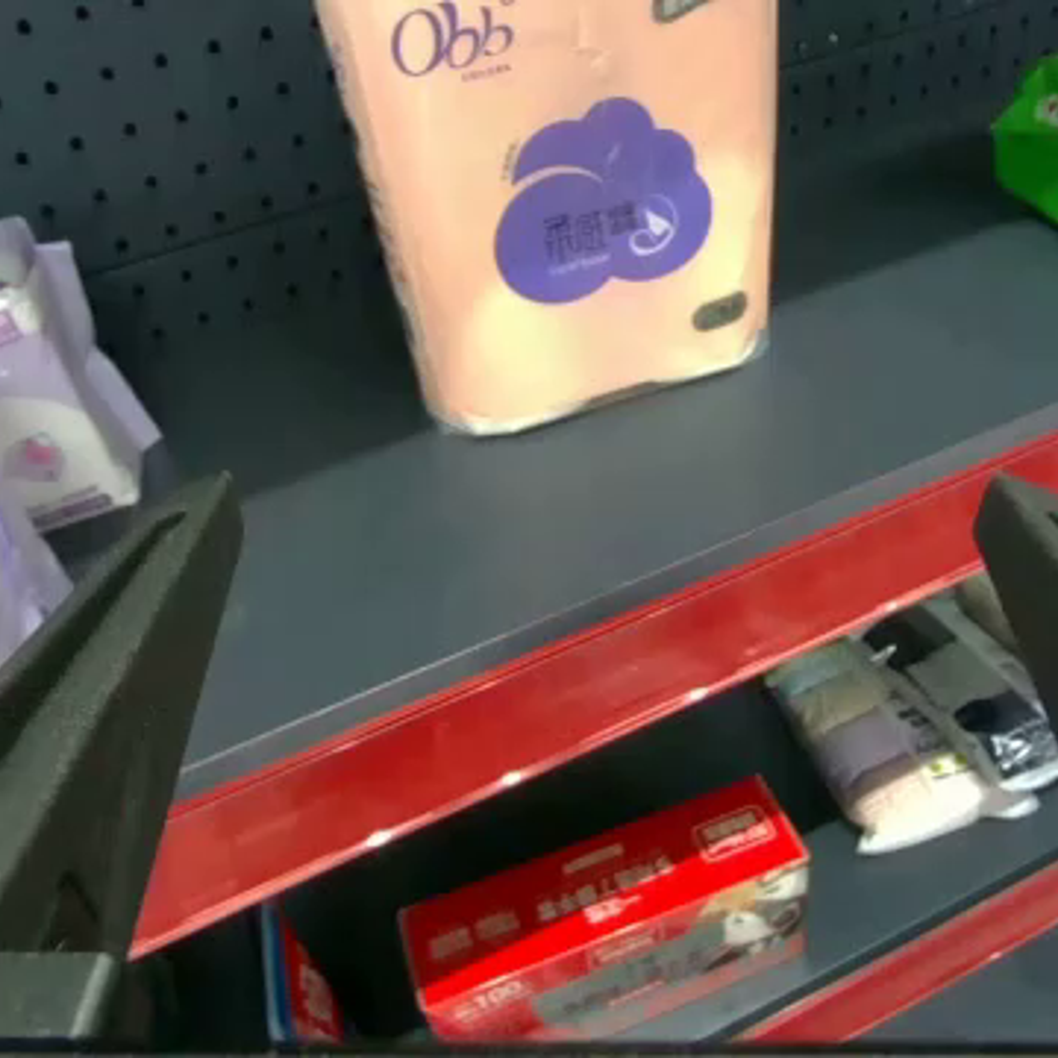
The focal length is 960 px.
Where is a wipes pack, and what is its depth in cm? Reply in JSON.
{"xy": [565, 119], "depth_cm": 33.9}
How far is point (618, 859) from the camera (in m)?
0.580
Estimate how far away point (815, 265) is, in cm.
49.6
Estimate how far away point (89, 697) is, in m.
0.085
